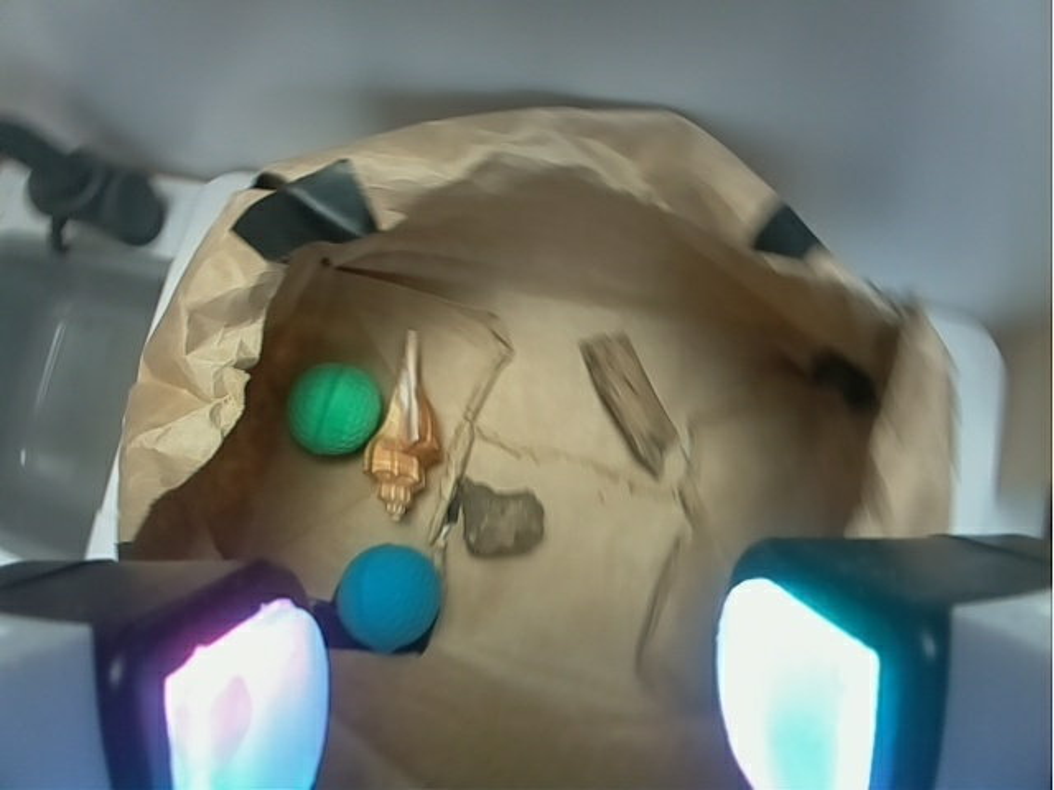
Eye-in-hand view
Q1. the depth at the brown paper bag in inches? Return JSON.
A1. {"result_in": 6.2}

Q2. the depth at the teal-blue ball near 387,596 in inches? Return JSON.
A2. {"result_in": 8.3}

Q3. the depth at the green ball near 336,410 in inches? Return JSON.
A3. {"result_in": 8.8}

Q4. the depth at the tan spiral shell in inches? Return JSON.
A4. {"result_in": 9.0}

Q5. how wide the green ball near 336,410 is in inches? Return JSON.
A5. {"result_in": 1.6}

